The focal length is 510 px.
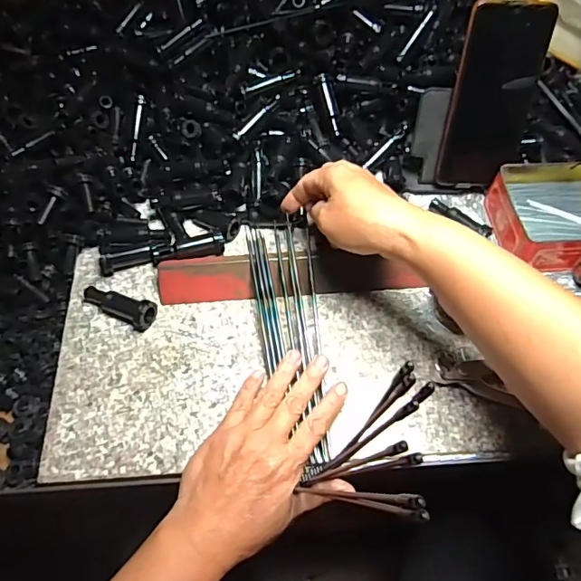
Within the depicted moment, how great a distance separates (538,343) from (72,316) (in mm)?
377

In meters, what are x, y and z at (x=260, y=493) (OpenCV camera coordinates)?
(-0.021, 0.142, 0.356)

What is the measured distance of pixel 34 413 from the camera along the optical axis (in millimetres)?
426

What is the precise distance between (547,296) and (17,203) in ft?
1.445

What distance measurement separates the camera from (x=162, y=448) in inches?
15.61

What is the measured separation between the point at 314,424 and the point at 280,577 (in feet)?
2.766

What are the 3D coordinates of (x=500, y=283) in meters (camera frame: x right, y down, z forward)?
(0.133, -0.004, 0.323)

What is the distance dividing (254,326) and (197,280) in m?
0.068

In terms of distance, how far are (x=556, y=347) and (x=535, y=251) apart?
0.191 metres

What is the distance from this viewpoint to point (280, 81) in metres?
0.535

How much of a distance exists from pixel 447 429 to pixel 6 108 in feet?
1.767

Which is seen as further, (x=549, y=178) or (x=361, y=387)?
(x=549, y=178)

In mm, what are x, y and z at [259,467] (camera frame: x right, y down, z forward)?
(-22, 125, 359)

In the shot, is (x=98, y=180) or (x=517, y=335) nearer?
(x=517, y=335)

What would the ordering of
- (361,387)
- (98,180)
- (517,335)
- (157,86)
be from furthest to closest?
(157,86)
(98,180)
(361,387)
(517,335)

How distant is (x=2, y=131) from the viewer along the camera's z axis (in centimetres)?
51.4

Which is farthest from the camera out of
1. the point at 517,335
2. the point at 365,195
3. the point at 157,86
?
the point at 157,86

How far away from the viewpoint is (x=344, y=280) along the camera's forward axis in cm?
47.3

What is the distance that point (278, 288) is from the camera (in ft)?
1.483

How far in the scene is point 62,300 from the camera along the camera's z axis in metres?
0.473

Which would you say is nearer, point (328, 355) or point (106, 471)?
point (106, 471)

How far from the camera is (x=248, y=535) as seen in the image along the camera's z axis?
34.9 cm

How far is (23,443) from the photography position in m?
0.406
